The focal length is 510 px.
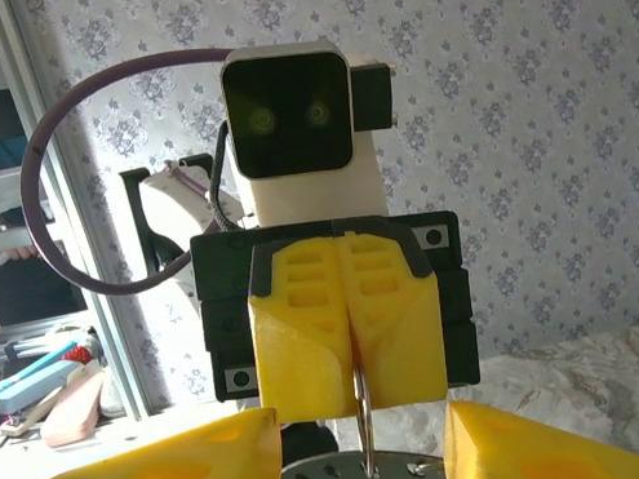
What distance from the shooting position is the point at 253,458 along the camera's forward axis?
7.5cm

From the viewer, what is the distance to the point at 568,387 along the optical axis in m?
0.66

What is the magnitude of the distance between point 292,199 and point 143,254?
1.193ft

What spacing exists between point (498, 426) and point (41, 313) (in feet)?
4.48

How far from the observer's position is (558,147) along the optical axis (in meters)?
0.74

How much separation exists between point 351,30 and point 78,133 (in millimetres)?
398

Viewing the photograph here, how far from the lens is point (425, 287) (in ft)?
0.43

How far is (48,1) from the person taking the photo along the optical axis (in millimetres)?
662

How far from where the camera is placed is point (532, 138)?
2.405 ft

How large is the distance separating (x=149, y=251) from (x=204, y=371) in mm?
369

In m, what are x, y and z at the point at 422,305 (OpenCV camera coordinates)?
(0.026, 0.016, 0.125)

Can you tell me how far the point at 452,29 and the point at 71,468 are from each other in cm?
80.8

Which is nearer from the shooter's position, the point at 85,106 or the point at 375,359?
the point at 375,359

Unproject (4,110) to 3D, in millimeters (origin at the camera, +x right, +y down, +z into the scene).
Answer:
(-494, -203, 823)

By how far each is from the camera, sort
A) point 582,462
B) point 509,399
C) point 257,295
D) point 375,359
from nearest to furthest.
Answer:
point 582,462 < point 375,359 < point 257,295 < point 509,399

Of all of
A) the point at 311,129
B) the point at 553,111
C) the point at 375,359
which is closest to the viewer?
the point at 375,359

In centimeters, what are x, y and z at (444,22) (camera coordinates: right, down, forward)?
(17.4, -30.1, 68.6)

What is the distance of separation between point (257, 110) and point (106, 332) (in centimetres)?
68.6

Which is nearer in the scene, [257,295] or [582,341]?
[257,295]

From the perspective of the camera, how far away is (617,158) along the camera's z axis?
0.75m

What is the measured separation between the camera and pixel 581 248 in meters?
0.78

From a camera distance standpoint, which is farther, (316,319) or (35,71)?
(35,71)

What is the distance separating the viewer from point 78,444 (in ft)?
2.53
